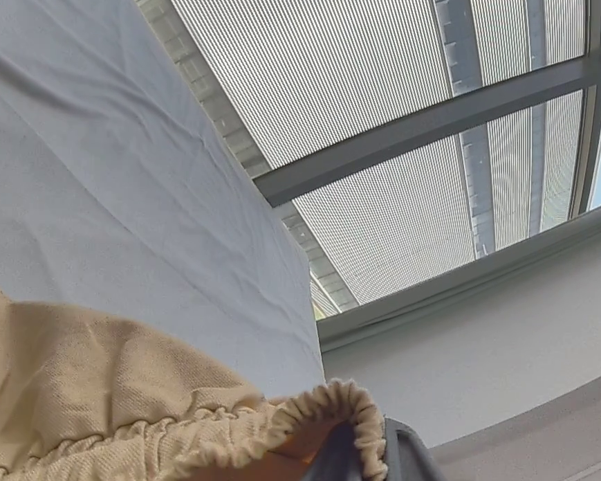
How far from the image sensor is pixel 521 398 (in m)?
1.493

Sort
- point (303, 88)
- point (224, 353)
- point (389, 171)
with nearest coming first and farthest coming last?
point (224, 353) < point (303, 88) < point (389, 171)

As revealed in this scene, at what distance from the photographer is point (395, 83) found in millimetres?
1300

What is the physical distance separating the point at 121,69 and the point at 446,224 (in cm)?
155.6

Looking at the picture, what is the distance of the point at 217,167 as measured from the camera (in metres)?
1.097

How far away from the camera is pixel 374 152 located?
4.526 ft

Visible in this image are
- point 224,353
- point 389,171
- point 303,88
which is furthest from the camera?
point 389,171

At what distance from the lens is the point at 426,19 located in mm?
1110

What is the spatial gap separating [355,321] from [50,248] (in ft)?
5.691

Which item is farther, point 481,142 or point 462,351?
point 462,351

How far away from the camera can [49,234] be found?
1.457 ft

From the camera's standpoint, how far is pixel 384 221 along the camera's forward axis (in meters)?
1.663

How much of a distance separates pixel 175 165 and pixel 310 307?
836mm

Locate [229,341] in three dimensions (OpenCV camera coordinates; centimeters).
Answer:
(-15.9, 22.1, 78.0)

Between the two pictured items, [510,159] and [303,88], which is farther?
[510,159]

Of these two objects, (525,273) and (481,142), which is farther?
(525,273)

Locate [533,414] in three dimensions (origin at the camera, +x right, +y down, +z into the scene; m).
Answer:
(1.182, 0.926, 1.492)

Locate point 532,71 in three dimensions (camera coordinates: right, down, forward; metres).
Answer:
(0.998, -0.760, 1.270)

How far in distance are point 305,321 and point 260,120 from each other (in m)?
0.790

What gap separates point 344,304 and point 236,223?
118.5 cm

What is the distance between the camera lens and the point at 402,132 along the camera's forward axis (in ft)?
4.513

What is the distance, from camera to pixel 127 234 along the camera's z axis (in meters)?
0.605

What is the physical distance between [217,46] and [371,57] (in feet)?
1.804
